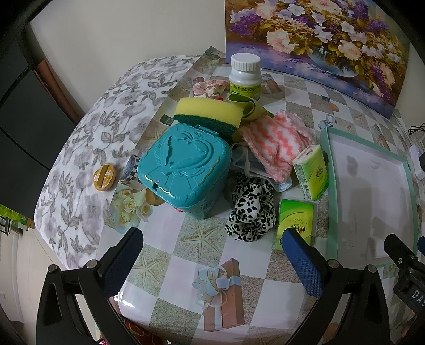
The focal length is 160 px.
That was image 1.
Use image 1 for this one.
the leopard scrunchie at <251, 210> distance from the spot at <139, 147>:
8 in.
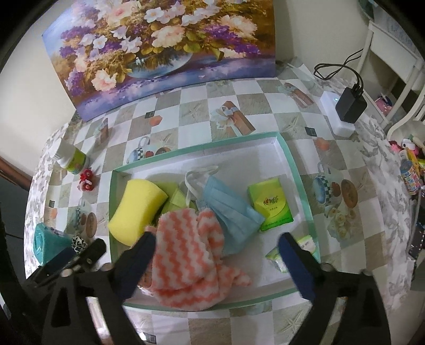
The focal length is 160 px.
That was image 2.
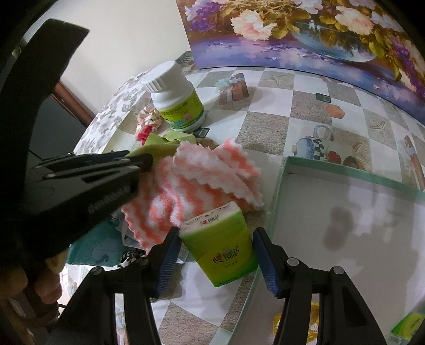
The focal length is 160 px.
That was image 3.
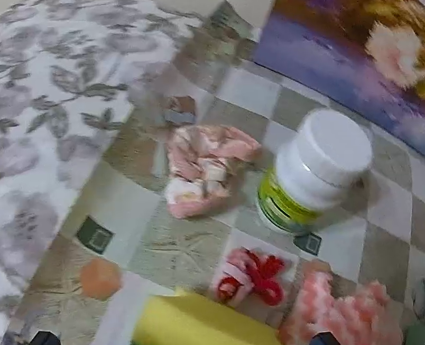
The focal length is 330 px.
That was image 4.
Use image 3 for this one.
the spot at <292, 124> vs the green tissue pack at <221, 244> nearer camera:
The green tissue pack at <221, 244>.
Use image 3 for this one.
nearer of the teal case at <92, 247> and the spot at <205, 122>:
The teal case at <92, 247>.
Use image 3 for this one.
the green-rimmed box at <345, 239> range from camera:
4 in.
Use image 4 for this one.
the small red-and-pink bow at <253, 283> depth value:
8 in.
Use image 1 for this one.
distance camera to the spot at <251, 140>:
7 in.
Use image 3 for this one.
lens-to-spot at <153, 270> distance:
3 in.
